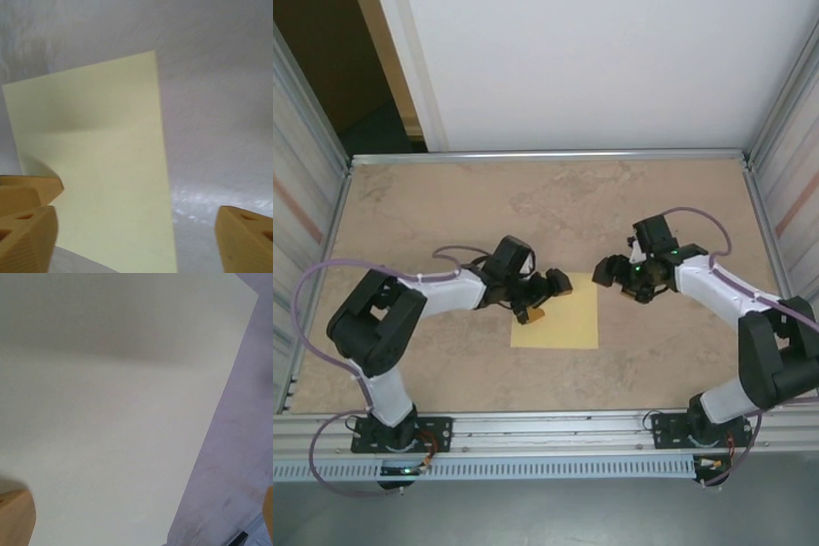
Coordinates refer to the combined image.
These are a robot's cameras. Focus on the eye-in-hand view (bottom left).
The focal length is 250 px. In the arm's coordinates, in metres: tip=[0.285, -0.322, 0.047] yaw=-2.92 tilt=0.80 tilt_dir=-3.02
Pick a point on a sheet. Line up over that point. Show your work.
Sheet: at (82, 415)
Where the gripper would land: (97, 459)
Offset right in the image ~ -0.005 m
Offset up in the image ~ 0.025 m
Image right, in the arm's axes = (cos(yaw), sin(yaw)) = (cos(-2.92), sin(-2.92)) = (-0.976, -0.220)
Image up, in the arm's axes = (-sin(yaw), cos(yaw)) = (0.220, -0.976)
Move = offset right * image right + offset up * image up = -0.005 * (-0.976, -0.220) + 0.025 * (0.220, -0.976) = (0.010, -0.023) m
Goal = tip + move = (0.285, -0.322) + (0.010, -0.023) = (0.295, -0.345) m
Length of the move = sqrt(0.010**2 + (-0.023)**2) = 0.025 m
Lined up already (within 0.02 m)? 0.025 >= 0.02, so no
